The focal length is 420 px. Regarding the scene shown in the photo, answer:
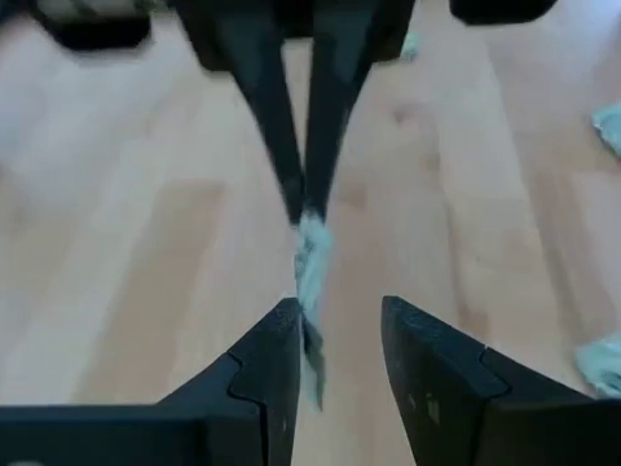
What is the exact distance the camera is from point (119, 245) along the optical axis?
0.256m

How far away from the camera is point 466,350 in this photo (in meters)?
0.074

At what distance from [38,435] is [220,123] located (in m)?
0.306

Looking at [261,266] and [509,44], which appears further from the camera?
[509,44]

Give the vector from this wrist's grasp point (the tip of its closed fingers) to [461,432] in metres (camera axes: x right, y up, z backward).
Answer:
(0.016, -0.011, 0.044)

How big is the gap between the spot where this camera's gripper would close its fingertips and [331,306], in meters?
0.104

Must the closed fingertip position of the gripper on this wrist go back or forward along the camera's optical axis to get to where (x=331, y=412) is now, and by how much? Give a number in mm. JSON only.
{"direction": "forward", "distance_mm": 71}

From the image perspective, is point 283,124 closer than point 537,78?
Yes

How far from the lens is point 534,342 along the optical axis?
188 mm

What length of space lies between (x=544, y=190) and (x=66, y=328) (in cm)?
27.8

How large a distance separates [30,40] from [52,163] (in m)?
0.249

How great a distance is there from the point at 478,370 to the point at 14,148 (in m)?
0.392

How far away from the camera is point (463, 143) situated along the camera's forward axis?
0.899 feet

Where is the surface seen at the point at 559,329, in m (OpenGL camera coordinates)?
(0.113, -0.044, -0.191)

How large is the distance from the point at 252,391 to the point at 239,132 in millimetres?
271

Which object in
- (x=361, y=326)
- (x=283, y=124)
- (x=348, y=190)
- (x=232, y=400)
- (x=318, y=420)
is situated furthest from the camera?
(x=348, y=190)

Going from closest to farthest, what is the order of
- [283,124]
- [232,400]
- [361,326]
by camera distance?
1. [232,400]
2. [283,124]
3. [361,326]

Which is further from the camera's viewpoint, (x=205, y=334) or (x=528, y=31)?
(x=528, y=31)

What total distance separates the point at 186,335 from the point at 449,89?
248mm

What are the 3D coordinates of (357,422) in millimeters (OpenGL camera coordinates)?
(20, -80, -176)

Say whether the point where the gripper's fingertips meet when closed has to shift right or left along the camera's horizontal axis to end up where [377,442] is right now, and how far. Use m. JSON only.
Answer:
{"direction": "right", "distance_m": 0.020}

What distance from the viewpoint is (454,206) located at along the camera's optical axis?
9.53 inches

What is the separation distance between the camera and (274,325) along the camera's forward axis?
0.284 feet

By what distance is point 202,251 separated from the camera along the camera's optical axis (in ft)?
0.802

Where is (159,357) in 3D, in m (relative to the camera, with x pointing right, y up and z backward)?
(-0.075, -0.062, -0.206)

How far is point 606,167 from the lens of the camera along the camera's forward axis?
9.69 inches

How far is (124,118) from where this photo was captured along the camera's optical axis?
34.1 cm
